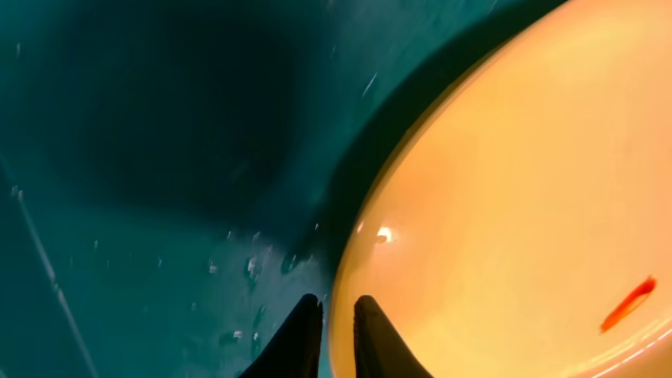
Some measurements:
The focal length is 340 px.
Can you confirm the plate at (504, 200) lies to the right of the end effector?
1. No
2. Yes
2
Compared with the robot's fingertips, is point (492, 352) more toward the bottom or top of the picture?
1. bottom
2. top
1
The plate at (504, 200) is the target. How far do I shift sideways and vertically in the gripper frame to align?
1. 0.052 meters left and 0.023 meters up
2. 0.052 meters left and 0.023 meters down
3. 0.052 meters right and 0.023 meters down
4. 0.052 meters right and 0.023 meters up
4
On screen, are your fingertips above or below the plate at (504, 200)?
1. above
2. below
2
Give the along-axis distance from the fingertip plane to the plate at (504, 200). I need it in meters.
0.022 meters.
